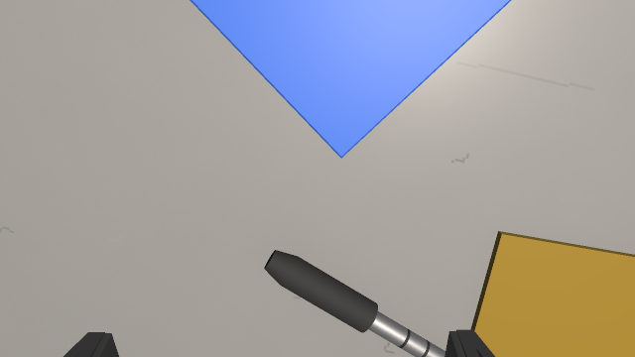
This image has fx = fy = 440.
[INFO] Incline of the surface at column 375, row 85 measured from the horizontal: 0 deg
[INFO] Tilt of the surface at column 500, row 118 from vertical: 90 deg
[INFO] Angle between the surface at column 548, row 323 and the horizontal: 0 deg
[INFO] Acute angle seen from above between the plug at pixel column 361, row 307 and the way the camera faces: 61 deg
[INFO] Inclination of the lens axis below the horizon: 77 deg
